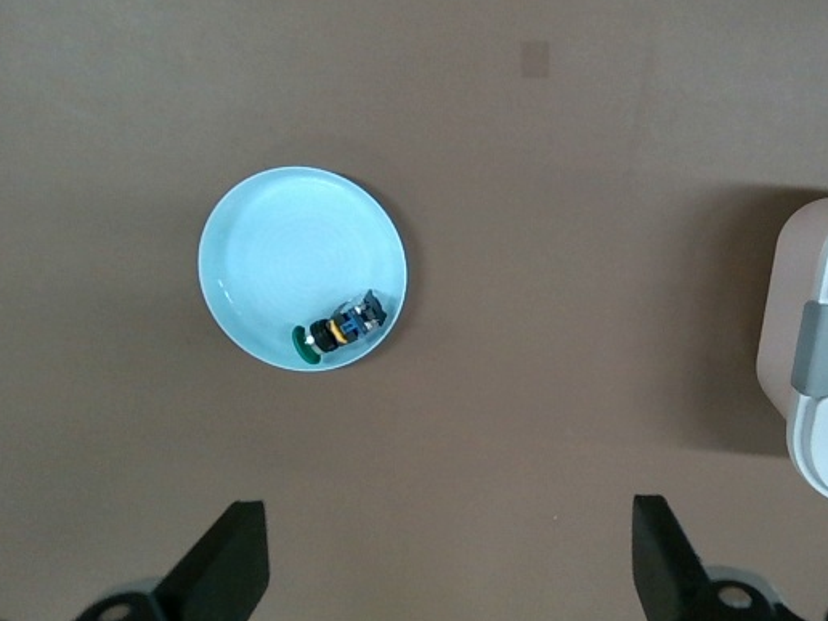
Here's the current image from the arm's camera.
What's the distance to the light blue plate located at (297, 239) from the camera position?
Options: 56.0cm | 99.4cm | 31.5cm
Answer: 56.0cm
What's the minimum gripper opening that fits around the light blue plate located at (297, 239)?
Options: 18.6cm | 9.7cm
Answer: 18.6cm
